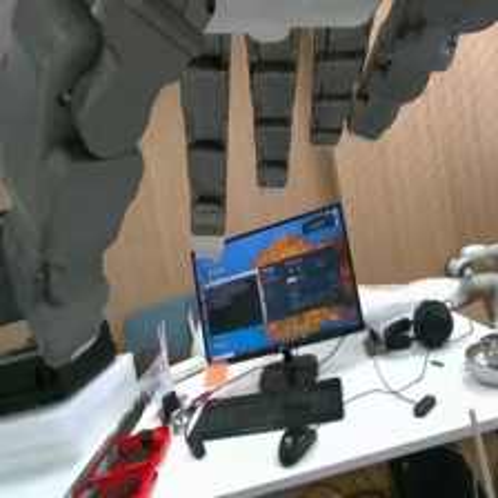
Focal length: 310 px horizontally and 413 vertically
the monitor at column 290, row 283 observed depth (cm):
105.1
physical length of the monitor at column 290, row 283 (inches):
21.2
